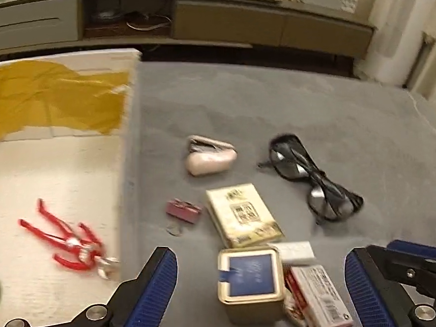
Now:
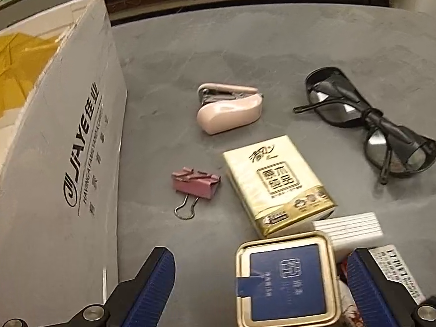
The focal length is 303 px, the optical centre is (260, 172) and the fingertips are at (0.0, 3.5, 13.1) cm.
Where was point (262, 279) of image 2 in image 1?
[235, 272]
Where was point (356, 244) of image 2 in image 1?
[297, 260]
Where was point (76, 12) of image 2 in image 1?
[116, 60]
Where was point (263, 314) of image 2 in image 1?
[236, 292]
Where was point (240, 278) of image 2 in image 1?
[221, 271]
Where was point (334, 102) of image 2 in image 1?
[289, 161]
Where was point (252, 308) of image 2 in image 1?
[229, 289]
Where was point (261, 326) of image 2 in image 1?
[234, 299]
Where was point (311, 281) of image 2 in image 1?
[266, 275]
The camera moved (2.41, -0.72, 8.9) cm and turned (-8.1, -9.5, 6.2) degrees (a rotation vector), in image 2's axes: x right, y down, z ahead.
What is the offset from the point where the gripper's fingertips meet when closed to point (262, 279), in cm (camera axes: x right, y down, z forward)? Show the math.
Same point in image 1: (235, 272)
Lens distortion: small
With the camera's turn undone = (235, 272) rotated by (8.1, 9.5, -6.2) degrees = (294, 226)
Disparity in y = 226 − 279 = -53 px
Pixels from centre = 226 − 172 = 54 px
Depth = (focal length × move down − pixels from centre × move ahead) ÷ disparity = (303 × (-0.72) − 54 × 8.9) ÷ (-53) = (-218.16 − 480.6) ÷ (-53) = -698.76 ÷ (-53) = 13.2 cm
Right of the camera = (x − centre x) × depth ÷ focal length = (262 − 260) × 13.2 ÷ 303 = 0.1 cm
Down from the camera = (y − centre y) × depth ÷ focal length = (279 − 172) × 13.2 ÷ 303 = 4.7 cm
Offset = (right, down, depth) − fingertips = (0.1, 4.7, 13.2) − (0.0, 3.5, 13.1) = (0.1, 1.2, 0.1) cm
Between the fingers? maybe
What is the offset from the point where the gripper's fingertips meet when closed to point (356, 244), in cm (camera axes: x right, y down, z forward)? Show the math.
Same point in image 1: (297, 260)
Lens distortion: small
With the camera's turn undone = (297, 260) rotated by (8.1, 9.5, -6.2) degrees = (355, 210)
Disparity in y = 210 − 244 = -34 px
Pixels from centre = 210 − 172 = 38 px
Depth = (focal length × move down − pixels from centre × move ahead) ÷ disparity = (303 × (-0.72) − 38 × 8.9) ÷ (-34) = (-218.16 − 338.2) ÷ (-34) = -556.36 ÷ (-34) = 16.4 cm
Right of the camera ≈ 5.5 cm
Down from the camera ≈ 4.1 cm
Offset = (right, down, depth) − fingertips = (5.5, 4.1, 16.4) − (0.0, 3.5, 13.1) = (5.5, 0.6, 3.3) cm
Between the fingers? no
